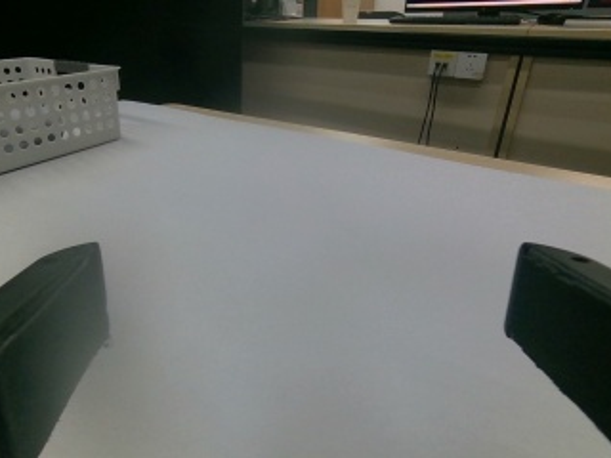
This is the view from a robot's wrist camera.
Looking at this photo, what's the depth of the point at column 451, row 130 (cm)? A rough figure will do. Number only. 148
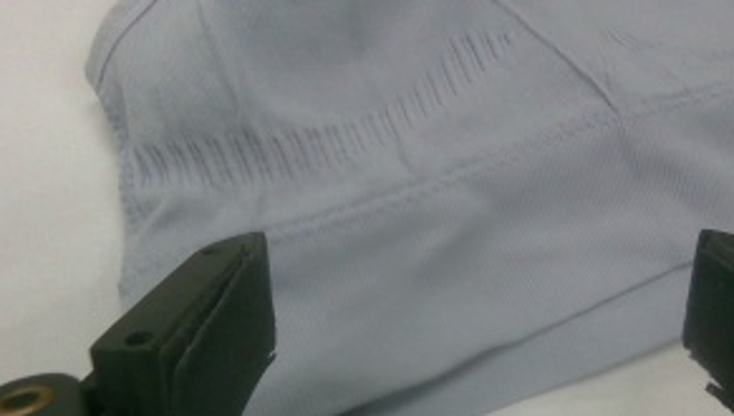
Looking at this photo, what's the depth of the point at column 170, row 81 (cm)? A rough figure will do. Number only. 18
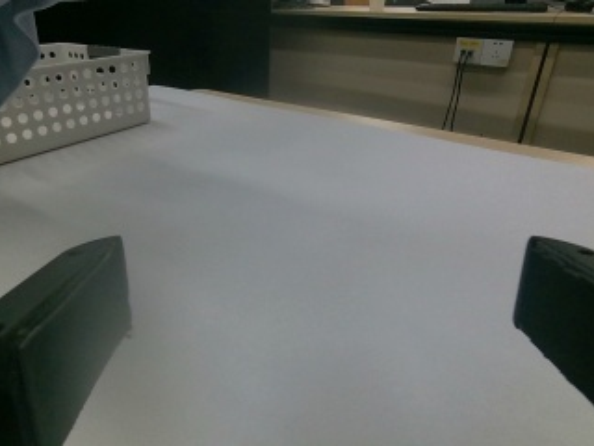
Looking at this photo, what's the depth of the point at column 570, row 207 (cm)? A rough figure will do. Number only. 31
